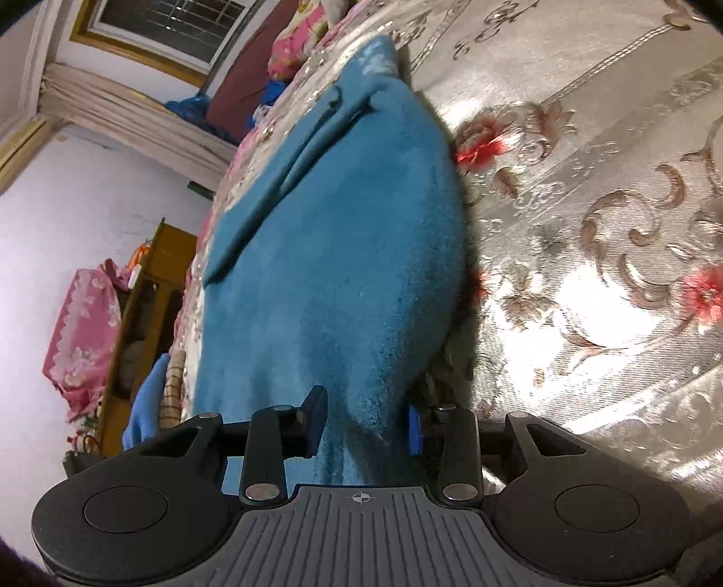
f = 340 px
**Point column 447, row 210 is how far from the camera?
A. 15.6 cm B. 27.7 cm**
A.

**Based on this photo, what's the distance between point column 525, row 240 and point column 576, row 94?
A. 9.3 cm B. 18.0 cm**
A.

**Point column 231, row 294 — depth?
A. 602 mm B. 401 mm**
B.

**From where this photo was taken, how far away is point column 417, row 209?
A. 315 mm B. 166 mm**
B.

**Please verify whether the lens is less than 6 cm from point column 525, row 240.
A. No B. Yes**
A.

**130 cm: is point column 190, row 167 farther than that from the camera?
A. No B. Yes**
B.

